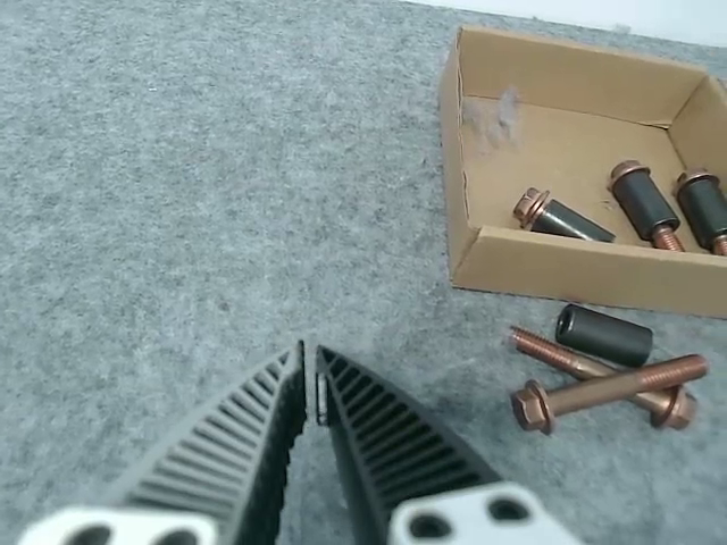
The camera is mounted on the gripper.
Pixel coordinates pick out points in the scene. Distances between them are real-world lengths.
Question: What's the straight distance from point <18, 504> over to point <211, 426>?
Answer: 4.1 in

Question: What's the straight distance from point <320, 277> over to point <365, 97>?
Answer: 4.6 in

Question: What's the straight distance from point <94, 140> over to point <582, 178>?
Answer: 9.9 in

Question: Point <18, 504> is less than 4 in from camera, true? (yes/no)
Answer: No

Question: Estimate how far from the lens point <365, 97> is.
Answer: 10.8 in

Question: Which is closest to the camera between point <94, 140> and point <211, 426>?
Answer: Point <211, 426>

